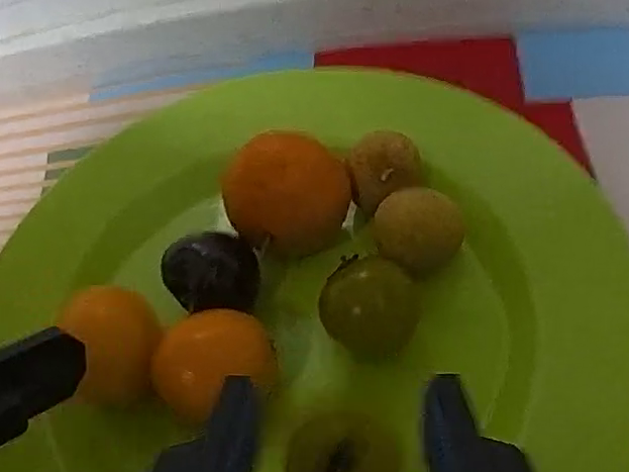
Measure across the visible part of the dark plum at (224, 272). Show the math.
True span ≈ 3.1 cm
Opposite edges: (160, 272), (260, 272)
Apparent span = 260 − 160 = 100 px
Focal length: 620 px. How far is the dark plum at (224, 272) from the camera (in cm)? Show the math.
Depth = focal length × true span / apparent span = 620 × 3.1 / 100 = 19.2 cm
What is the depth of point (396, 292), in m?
0.171
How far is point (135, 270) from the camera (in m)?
0.214
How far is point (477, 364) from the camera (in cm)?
17.5
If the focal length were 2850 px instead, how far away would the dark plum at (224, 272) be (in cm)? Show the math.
Depth = focal length × true span / apparent span = 2850 × 3.1 / 100 = 88.3 cm
